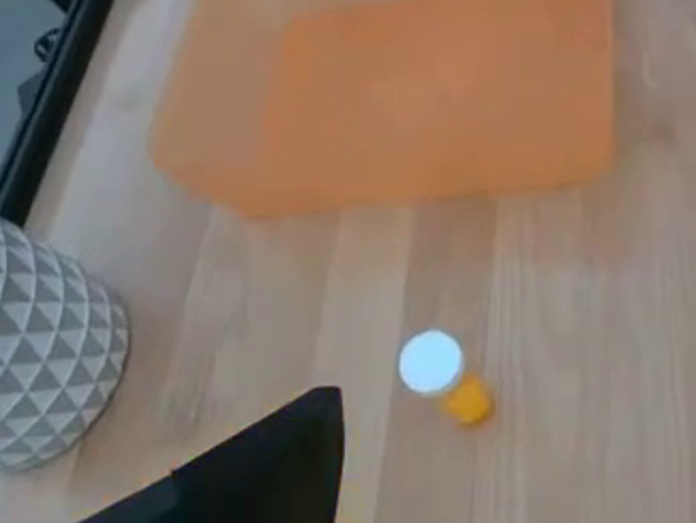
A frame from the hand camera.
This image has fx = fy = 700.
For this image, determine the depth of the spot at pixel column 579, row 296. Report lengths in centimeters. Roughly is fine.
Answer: 32 cm
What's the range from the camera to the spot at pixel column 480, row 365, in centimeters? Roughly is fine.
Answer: 33 cm
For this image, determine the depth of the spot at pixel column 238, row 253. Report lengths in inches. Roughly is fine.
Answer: 17 in
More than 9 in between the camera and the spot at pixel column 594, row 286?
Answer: yes
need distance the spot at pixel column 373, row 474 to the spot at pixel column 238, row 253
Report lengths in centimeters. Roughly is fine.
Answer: 17 cm
